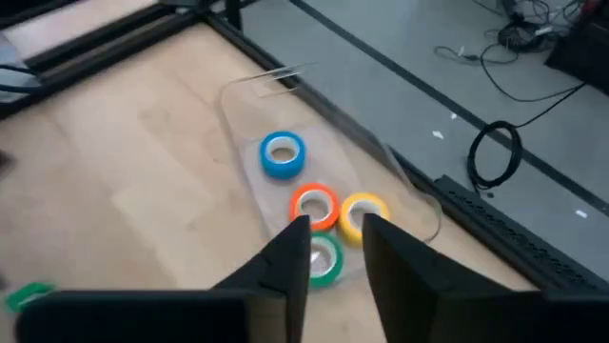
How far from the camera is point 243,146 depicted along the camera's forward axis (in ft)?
1.464

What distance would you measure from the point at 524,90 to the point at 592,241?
90.9 cm

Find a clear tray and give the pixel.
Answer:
(400, 186)

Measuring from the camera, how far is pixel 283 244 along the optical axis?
80 mm

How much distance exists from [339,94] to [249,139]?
163mm

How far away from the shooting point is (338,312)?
34.8cm

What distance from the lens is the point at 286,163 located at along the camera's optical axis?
1.324 ft

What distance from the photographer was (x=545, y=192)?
1.478m

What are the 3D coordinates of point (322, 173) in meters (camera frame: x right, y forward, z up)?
(0.023, 0.434, -0.001)

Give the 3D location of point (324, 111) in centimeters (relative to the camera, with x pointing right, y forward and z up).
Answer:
(2.8, 47.9, 9.5)

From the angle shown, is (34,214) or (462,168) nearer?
(34,214)

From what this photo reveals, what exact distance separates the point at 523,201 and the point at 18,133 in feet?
5.799

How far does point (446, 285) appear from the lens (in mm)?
59

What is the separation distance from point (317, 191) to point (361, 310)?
149 mm

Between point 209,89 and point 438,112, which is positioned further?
point 438,112

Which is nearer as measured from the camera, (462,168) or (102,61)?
(102,61)

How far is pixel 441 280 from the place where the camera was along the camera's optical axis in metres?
0.061

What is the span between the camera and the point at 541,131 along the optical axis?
65.43 inches
